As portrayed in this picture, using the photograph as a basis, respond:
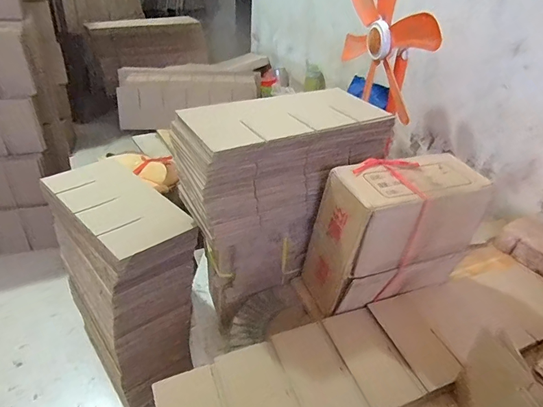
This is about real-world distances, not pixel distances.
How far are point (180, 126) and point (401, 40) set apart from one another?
0.65m

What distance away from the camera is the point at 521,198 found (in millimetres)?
1061

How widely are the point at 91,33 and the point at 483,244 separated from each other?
72.19 inches

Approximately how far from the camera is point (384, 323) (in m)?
0.68

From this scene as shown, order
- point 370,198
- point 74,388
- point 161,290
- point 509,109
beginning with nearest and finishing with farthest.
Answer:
point 370,198
point 161,290
point 74,388
point 509,109

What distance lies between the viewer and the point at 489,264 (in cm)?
90.4

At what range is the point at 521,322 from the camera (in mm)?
750

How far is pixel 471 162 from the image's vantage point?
1.15 metres

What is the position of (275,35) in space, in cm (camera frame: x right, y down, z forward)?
(2.3, -88.3, 201.0)

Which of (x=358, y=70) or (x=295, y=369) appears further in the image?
(x=358, y=70)

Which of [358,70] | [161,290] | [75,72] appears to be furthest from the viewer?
[75,72]

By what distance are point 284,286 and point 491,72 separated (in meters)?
0.91

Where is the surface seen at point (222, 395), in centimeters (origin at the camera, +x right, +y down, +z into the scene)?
(-7.3, 28.8, 57.4)

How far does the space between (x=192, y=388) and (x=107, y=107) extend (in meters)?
1.79

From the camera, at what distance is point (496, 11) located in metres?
1.07

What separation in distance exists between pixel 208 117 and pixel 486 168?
0.87 metres

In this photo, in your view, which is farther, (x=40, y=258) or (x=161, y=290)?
(x=40, y=258)

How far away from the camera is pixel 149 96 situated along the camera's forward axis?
1.56 m

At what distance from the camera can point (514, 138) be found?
1.06 metres

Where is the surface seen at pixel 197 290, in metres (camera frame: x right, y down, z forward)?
(-0.177, 0.207, 0.914)

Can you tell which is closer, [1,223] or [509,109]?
[509,109]

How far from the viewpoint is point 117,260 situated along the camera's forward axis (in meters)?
0.67

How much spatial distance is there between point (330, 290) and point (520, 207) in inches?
28.13
